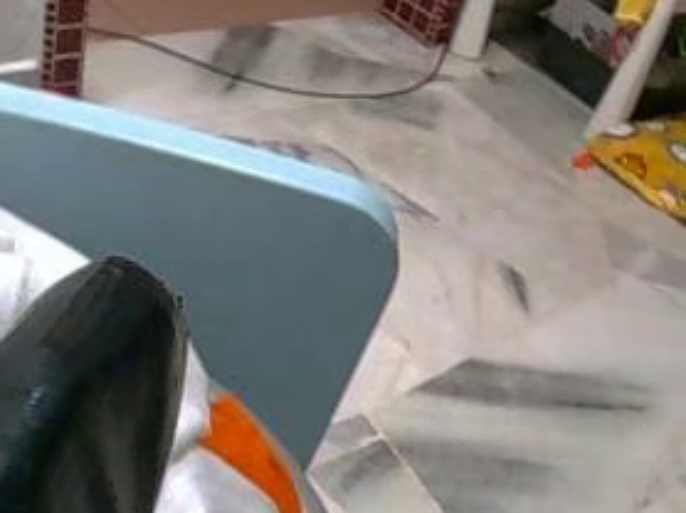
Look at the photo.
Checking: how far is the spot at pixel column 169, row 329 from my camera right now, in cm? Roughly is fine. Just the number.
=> 10
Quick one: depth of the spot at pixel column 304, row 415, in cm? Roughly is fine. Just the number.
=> 50
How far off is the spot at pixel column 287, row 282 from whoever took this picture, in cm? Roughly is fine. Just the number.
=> 46
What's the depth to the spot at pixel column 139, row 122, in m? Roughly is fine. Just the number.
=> 0.44
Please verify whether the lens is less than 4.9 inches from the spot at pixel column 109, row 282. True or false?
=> true
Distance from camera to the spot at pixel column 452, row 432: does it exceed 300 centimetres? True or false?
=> false
